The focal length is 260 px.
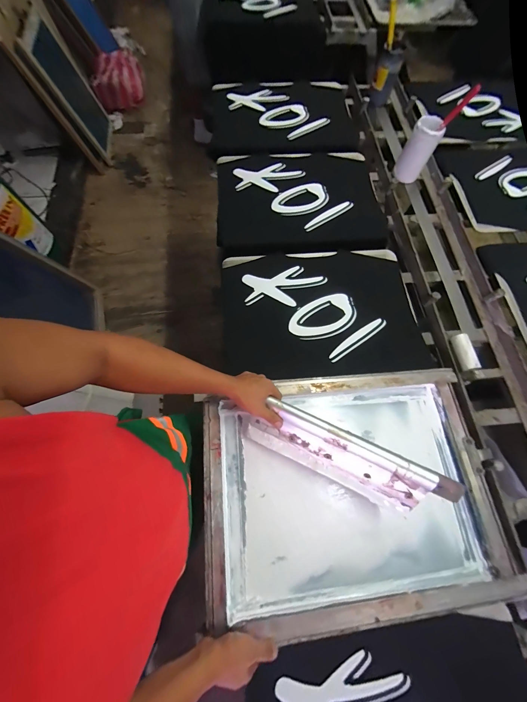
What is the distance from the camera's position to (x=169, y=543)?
13.79 inches

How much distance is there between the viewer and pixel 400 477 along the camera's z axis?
469mm

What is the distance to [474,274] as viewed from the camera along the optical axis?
0.851 m

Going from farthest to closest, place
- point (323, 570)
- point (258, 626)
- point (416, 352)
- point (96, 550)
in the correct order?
point (416, 352)
point (323, 570)
point (258, 626)
point (96, 550)

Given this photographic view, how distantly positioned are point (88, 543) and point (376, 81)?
5.483 ft

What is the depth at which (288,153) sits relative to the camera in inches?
39.57

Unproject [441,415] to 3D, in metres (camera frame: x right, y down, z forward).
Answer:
(0.458, 0.166, 0.660)

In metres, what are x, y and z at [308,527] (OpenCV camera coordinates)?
(0.096, 0.379, 0.549)

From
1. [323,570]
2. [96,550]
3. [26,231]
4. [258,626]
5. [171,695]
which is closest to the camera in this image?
[96,550]

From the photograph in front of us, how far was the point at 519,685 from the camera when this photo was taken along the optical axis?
612 mm

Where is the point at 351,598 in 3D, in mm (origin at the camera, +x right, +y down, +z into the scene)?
(174, 488, 505)

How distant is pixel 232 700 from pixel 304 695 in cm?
98.7

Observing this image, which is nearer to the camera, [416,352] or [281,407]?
[281,407]

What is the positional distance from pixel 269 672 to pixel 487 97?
7.101 ft

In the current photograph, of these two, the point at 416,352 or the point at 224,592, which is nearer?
the point at 224,592

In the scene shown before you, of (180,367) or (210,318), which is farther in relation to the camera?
(210,318)

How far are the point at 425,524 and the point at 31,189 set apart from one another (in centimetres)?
277.8

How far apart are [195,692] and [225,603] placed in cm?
10.9

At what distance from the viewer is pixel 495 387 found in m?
0.911

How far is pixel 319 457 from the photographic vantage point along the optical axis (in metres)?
0.531

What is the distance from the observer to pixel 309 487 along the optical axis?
0.578 meters

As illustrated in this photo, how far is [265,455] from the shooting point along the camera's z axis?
1.969ft

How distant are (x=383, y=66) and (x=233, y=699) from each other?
2.656m
